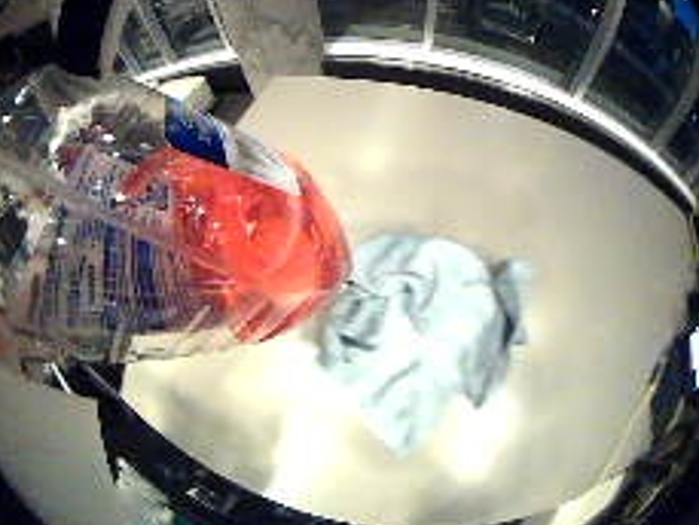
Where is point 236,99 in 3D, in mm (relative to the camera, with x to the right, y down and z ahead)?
(-1010, -1422, 1575)

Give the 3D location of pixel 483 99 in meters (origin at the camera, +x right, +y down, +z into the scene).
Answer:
(0.996, -1.149, 1.252)

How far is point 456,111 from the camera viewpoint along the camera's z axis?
0.463 m

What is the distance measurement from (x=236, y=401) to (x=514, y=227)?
56.3 cm

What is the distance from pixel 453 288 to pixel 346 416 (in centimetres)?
23.7

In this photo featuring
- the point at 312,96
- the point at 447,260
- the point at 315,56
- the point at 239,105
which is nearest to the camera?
the point at 447,260

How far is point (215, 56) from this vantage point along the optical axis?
134.7 centimetres

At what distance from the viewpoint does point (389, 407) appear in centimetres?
29.8

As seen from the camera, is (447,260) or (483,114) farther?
(483,114)

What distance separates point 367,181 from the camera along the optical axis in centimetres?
41.4

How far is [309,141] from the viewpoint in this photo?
0.453m

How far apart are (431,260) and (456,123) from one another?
0.382 m

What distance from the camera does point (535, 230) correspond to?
1.193ft

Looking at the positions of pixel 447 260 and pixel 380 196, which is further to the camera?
pixel 380 196

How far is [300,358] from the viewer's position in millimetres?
332

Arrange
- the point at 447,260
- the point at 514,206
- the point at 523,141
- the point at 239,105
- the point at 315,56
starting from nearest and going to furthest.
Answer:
the point at 447,260 → the point at 514,206 → the point at 523,141 → the point at 315,56 → the point at 239,105

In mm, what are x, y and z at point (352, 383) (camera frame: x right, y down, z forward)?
(5, 175, 314)

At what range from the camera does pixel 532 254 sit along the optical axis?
35.1 centimetres

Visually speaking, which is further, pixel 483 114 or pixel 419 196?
pixel 483 114

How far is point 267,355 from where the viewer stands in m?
0.335

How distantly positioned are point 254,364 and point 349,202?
0.316 meters

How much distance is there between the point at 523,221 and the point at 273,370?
511 mm

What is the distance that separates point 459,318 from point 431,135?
383 mm
